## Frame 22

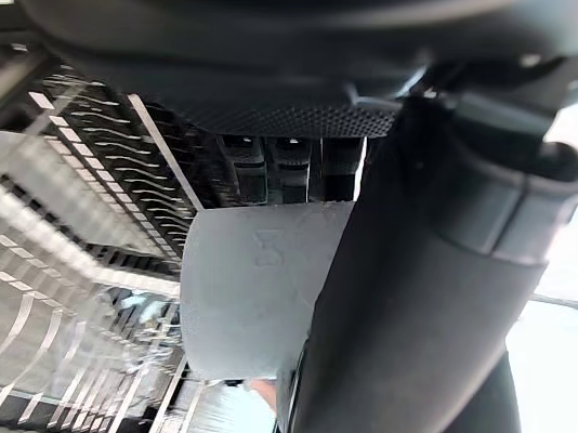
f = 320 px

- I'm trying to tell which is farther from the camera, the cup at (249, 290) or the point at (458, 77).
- Measured from the camera, the farther of the cup at (249, 290) and the point at (458, 77) is the cup at (249, 290).
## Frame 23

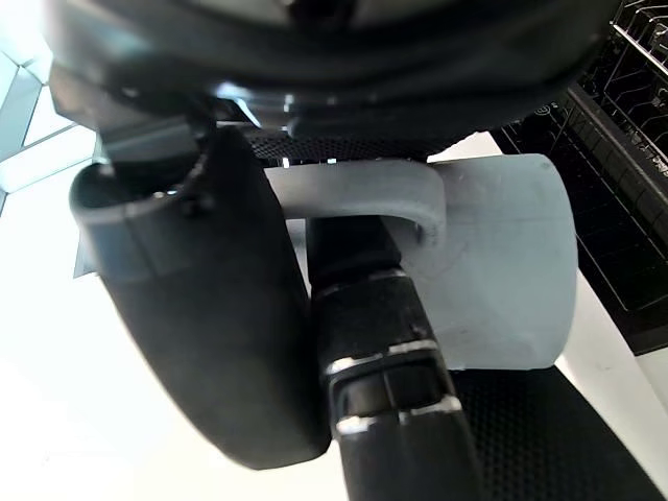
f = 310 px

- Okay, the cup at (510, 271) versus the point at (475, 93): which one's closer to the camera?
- Looking at the cup at (510, 271) and the point at (475, 93), what sits nearer the lens is the point at (475, 93).
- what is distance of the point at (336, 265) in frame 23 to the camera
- The point at (336, 265) in frame 23 sits 0.061 m from the camera.
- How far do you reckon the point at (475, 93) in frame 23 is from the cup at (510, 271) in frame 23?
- The point at (475, 93) in frame 23 and the cup at (510, 271) in frame 23 sit about 0.044 m from each other.
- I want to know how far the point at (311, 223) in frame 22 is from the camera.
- The distance from the camera to the point at (311, 223) in frame 22 is 0.100 m.
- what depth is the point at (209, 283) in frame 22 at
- In camera coordinates, the point at (209, 283) in frame 22 has a depth of 0.099 m.
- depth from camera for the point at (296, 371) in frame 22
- The camera sees the point at (296, 371) in frame 22 at a depth of 0.092 m.
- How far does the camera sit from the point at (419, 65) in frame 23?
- From where the picture was taken, the point at (419, 65) in frame 23 is about 0.044 m away.
